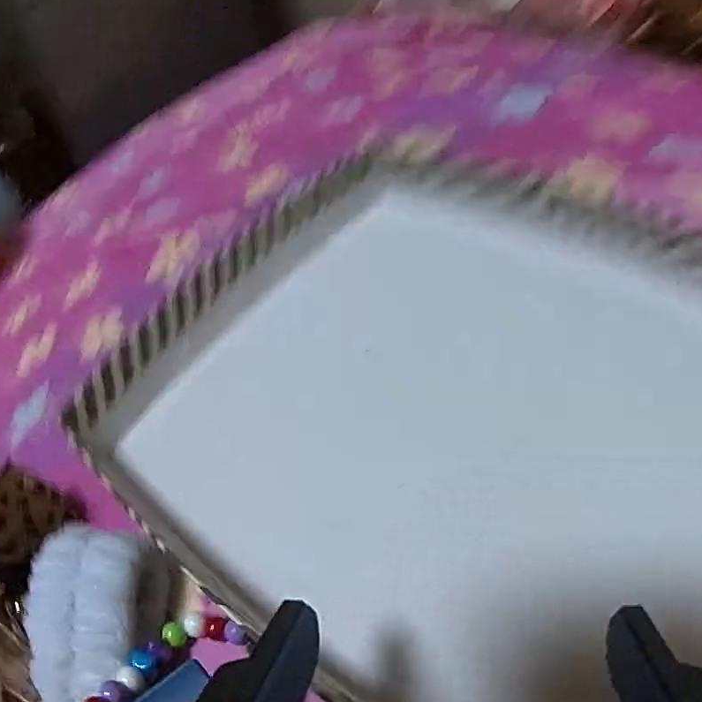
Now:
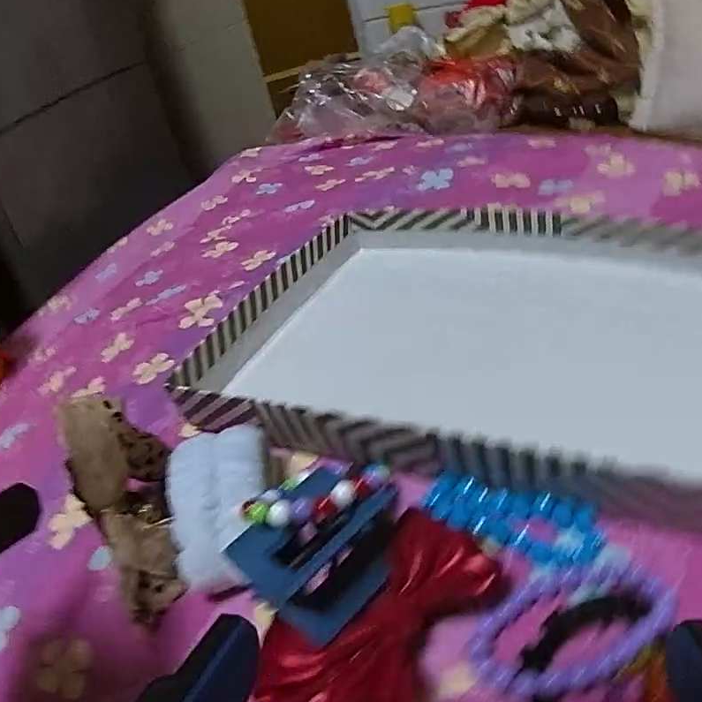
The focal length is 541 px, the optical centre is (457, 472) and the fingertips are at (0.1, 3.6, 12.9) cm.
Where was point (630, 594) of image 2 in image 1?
out of view
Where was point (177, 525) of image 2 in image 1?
[33, 668]
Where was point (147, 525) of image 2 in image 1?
[15, 638]
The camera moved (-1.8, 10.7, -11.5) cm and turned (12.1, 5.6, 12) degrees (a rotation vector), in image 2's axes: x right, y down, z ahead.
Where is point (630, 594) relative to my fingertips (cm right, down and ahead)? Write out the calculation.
In image 1: out of view, so can't triangulate
Depth ~ 19.1 cm
Right of the camera ~ 6.4 cm
Down from the camera ~ 4.6 cm
Offset = (right, down, depth) - fingertips = (6.4, 4.6, 19.1) - (0.1, 3.6, 12.9) = (6.3, 1.0, 6.2) cm
Between the fingers? no
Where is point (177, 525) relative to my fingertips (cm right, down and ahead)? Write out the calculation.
In image 1: (33, 668)
Lens distortion: too large to triangulate
Depth ~ 22.4 cm
Right of the camera ~ -12.9 cm
Down from the camera ~ 2.4 cm
Offset = (right, down, depth) - fingertips = (-12.9, 2.4, 22.4) - (0.1, 3.6, 12.9) = (-13.0, -1.2, 9.5) cm
Between the fingers? no
